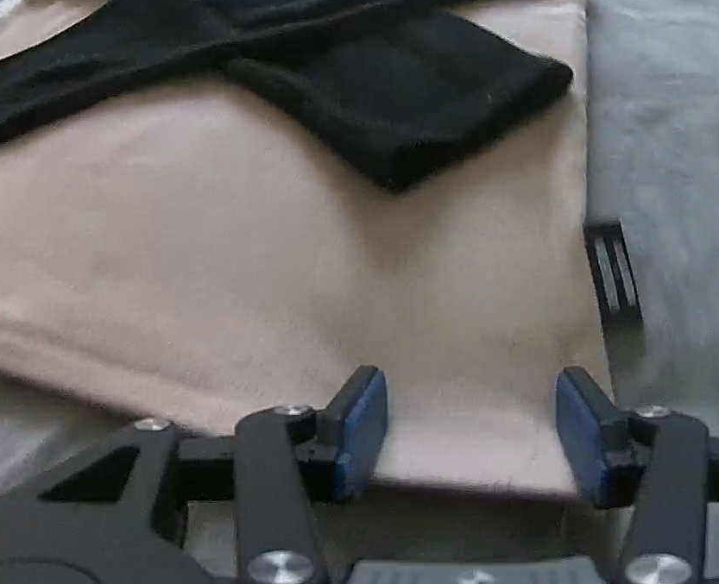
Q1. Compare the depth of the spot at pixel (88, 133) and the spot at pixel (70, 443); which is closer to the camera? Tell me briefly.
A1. The closer one is the spot at pixel (70, 443).

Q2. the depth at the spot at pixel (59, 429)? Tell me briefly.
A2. Close to 16.8 cm.

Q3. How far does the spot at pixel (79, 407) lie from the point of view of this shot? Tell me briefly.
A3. Estimated at 17.2 cm.

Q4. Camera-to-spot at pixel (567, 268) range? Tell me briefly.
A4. Depth: 17.3 cm.

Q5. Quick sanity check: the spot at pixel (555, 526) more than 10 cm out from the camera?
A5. yes

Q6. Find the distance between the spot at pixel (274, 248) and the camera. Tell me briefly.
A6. The camera is 19.8 cm from the spot at pixel (274, 248).

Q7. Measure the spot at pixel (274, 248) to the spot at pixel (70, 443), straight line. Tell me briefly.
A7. About 8.6 cm.

